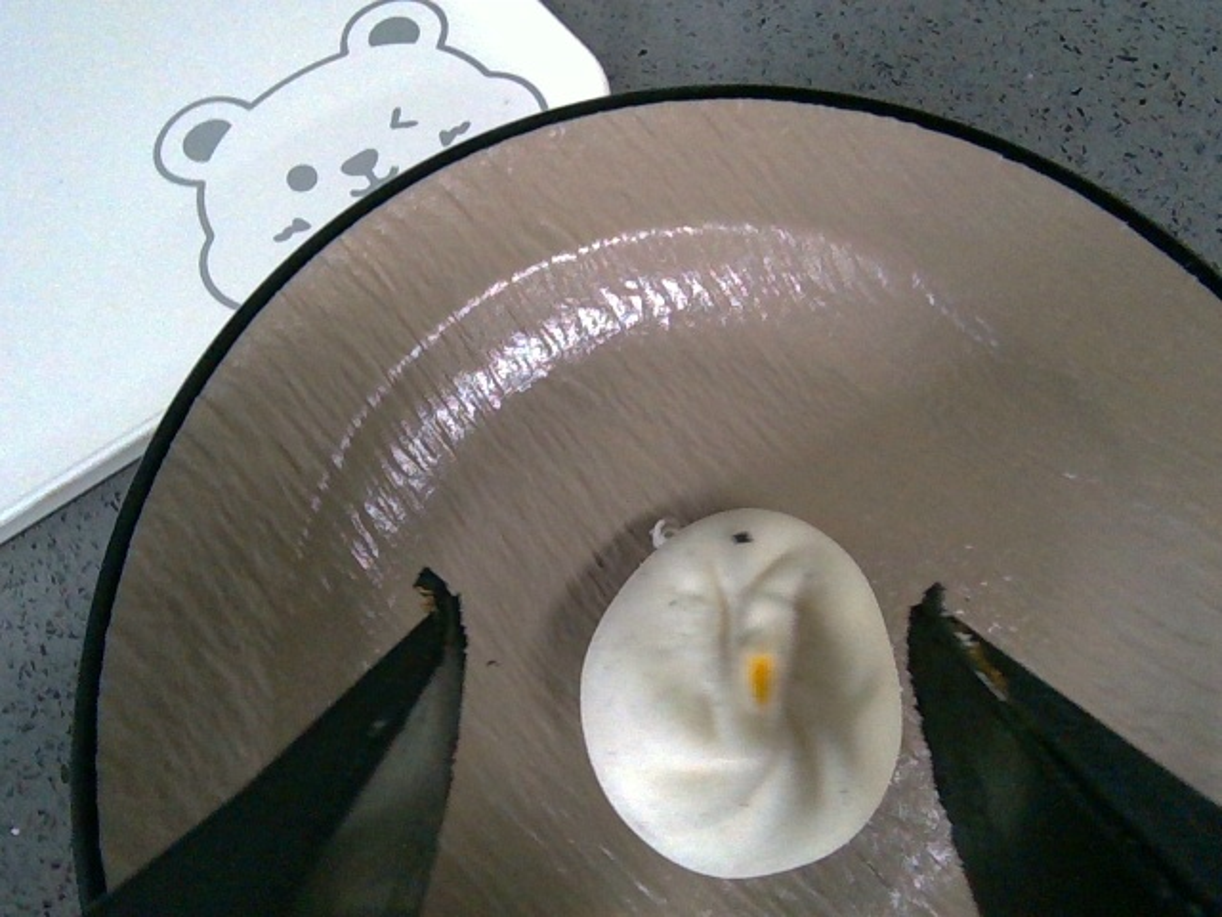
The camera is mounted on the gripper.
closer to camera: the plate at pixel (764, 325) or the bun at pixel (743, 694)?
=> The bun.
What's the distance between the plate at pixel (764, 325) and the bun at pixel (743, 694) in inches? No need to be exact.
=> 3 inches.
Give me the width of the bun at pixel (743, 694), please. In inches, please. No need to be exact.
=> 2 inches.
